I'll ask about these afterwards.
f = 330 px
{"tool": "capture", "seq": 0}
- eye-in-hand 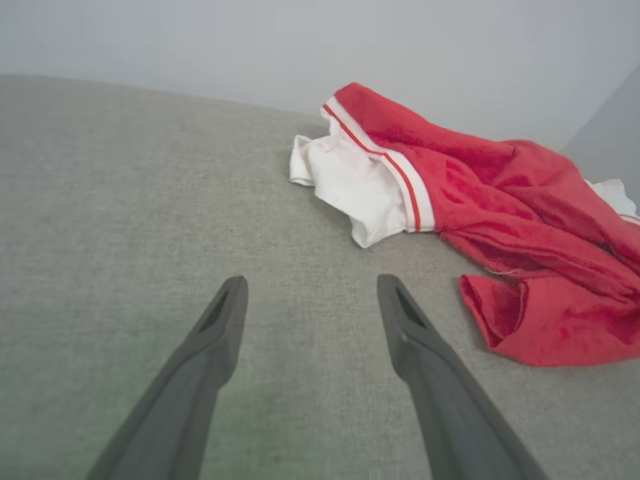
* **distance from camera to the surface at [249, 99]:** 50 cm
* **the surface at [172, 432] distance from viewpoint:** 6 cm
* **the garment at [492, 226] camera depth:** 23 cm
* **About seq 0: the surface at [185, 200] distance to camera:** 22 cm
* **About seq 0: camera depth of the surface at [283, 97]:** 50 cm
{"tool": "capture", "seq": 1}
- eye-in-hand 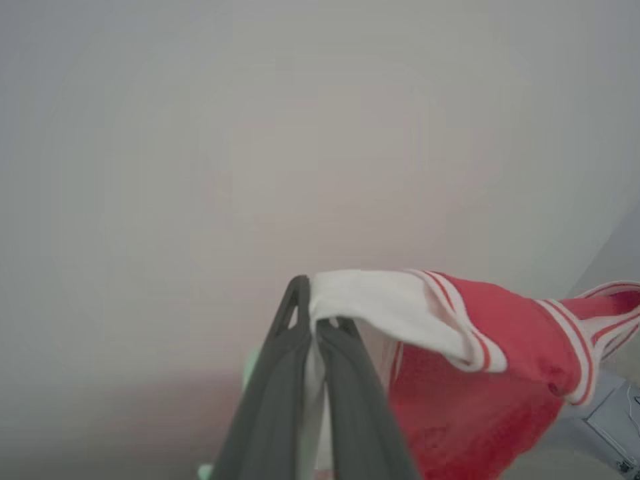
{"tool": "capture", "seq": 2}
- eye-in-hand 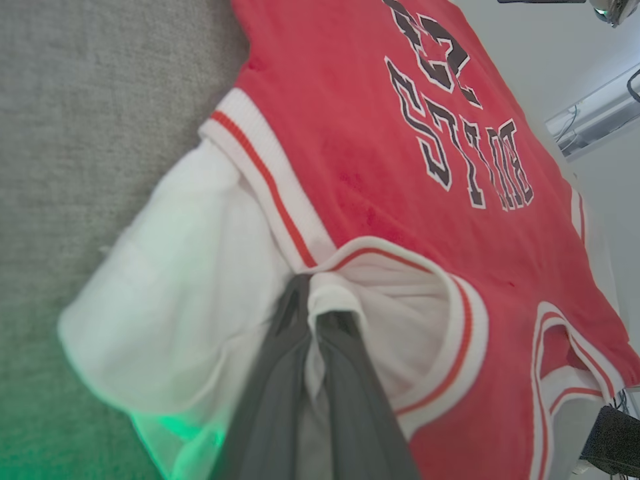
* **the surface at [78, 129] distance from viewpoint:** 7 cm
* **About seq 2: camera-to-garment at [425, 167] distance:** 15 cm
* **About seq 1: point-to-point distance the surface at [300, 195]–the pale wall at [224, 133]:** 8 cm
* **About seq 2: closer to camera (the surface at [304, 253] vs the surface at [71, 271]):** the surface at [71, 271]
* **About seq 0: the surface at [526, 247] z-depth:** 22 cm
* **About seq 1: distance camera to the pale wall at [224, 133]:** 25 cm
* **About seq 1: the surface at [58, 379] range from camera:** 28 cm
